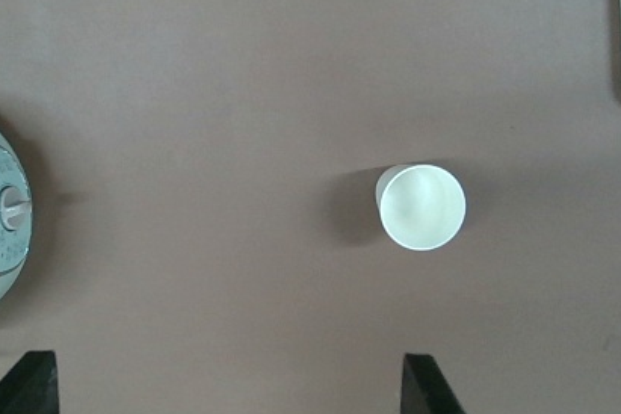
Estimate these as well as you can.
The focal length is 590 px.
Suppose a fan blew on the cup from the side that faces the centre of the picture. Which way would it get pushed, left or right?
Right.
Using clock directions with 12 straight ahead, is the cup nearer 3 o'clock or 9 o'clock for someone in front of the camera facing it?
9 o'clock.
